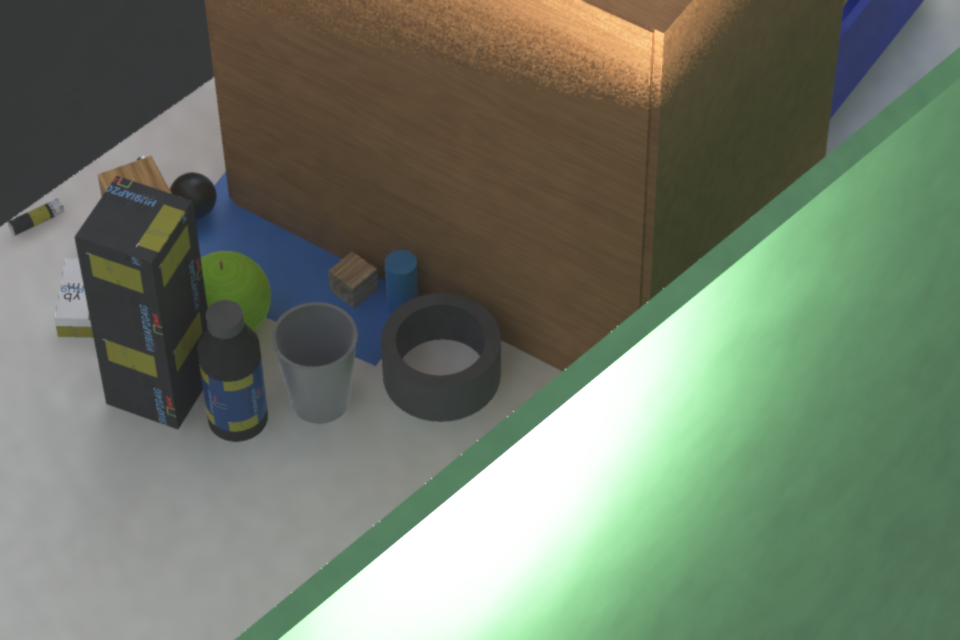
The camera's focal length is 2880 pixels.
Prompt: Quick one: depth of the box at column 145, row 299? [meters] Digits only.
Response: 2.30

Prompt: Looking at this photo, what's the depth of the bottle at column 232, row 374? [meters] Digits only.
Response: 2.35

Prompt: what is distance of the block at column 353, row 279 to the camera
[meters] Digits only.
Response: 2.49

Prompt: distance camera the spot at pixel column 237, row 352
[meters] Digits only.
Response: 2.34

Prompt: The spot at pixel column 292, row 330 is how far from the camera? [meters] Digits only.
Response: 2.41

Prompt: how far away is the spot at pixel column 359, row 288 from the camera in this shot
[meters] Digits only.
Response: 2.50

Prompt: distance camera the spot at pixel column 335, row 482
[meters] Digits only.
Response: 2.40

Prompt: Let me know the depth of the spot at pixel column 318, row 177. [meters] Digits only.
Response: 2.48

